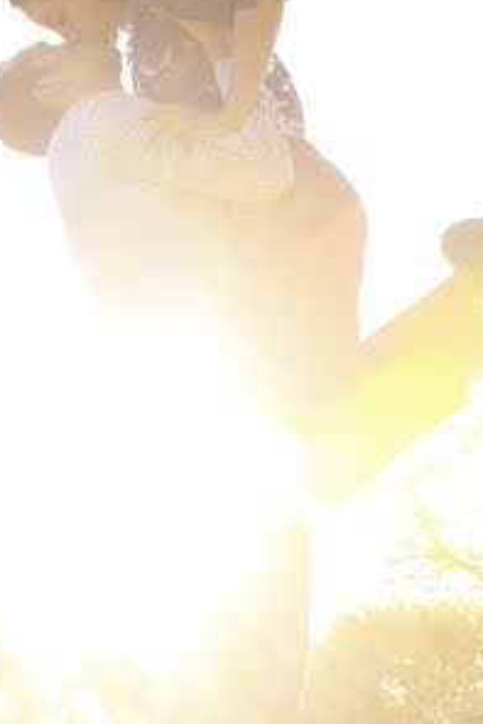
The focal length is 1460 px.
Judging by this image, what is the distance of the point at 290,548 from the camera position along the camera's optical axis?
2.54 meters

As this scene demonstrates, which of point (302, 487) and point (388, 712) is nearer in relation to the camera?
point (302, 487)

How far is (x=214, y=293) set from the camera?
2762mm

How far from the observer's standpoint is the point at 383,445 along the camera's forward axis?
2.98 meters

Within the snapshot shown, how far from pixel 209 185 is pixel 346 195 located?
39 centimetres

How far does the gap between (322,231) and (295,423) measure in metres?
0.43

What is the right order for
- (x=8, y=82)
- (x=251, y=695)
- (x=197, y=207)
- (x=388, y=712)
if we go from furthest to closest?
(x=388, y=712) > (x=8, y=82) > (x=197, y=207) > (x=251, y=695)

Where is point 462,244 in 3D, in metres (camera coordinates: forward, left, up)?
(3.34, -0.51, 0.27)

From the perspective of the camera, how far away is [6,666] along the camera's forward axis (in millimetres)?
1406

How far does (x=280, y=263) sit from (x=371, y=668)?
63.4 feet

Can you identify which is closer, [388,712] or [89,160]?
[89,160]

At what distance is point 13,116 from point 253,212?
0.80m

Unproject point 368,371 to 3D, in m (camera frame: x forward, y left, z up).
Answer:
(2.95, -0.26, -0.02)

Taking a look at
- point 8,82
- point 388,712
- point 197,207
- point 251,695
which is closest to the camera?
point 251,695

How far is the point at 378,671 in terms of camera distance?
21.5 meters

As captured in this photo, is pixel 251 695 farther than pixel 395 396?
No

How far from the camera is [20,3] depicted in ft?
10.5

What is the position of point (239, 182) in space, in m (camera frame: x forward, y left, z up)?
(2.83, 0.00, 0.34)

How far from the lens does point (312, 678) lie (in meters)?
21.8

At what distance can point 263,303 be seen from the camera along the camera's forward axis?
9.22 ft

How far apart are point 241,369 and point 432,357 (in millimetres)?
573

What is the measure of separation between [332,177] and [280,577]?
3.14 ft

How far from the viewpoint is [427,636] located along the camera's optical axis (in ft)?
72.1
